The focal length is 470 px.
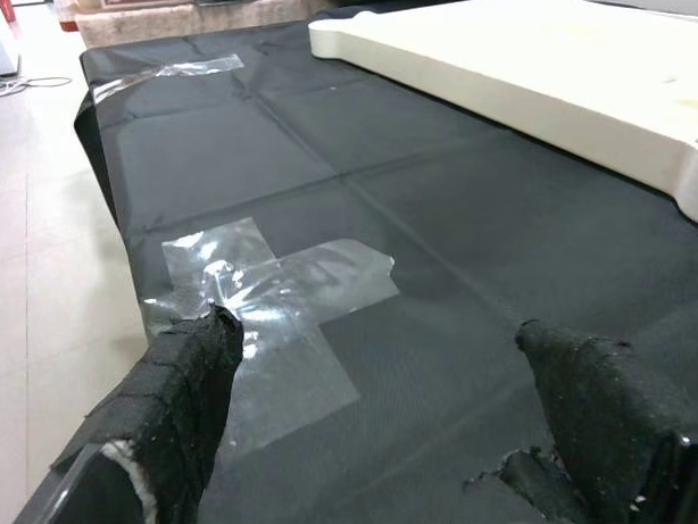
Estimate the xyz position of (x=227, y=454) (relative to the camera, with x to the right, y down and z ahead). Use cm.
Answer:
(-4.4, 7.0, 16.9)

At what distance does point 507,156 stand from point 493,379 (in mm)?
220

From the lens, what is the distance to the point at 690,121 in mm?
305

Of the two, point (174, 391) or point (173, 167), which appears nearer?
point (174, 391)

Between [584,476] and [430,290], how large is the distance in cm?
15.6

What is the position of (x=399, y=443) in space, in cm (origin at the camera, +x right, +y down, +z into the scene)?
(1.8, 6.6, 16.8)

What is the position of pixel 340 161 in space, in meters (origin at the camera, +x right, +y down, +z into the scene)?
(-0.006, -0.076, 0.356)

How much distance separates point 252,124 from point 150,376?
38.1cm

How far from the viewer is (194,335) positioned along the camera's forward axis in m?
0.086

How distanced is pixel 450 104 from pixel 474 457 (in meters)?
0.368

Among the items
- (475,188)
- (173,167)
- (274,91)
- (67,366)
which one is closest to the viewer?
(475,188)

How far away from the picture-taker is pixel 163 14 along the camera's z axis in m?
0.959

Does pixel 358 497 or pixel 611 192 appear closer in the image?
pixel 358 497

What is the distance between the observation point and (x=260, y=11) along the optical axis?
1.035 metres

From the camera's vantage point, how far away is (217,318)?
95mm

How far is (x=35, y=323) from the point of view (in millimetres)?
1150

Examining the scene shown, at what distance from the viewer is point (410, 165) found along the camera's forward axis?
0.348m

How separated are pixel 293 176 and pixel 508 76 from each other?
20.3cm

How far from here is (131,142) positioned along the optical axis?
0.400m

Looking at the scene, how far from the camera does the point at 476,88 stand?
414mm

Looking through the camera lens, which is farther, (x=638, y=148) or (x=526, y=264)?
(x=638, y=148)

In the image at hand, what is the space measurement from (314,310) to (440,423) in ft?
0.271

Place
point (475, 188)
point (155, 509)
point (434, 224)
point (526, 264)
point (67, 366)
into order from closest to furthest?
point (155, 509) < point (526, 264) < point (434, 224) < point (475, 188) < point (67, 366)
